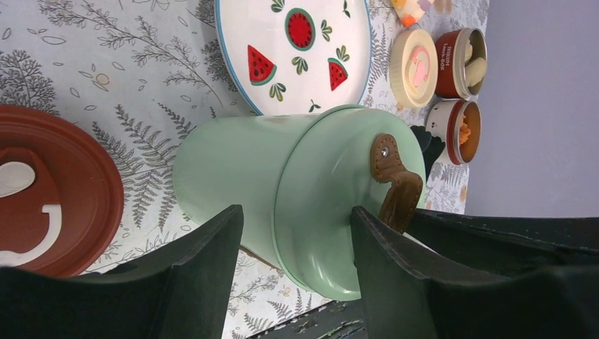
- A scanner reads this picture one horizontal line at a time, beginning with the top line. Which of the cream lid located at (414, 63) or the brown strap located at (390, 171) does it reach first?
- the cream lid
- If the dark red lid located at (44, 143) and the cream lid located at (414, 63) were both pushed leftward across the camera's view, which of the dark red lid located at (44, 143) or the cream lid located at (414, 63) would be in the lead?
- the dark red lid
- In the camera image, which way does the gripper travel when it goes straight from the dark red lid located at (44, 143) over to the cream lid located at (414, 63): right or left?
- right
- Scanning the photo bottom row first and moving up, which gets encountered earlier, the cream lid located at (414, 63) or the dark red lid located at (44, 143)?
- the dark red lid
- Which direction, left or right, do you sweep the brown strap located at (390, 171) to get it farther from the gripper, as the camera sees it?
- right
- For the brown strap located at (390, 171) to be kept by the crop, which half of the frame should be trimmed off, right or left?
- left
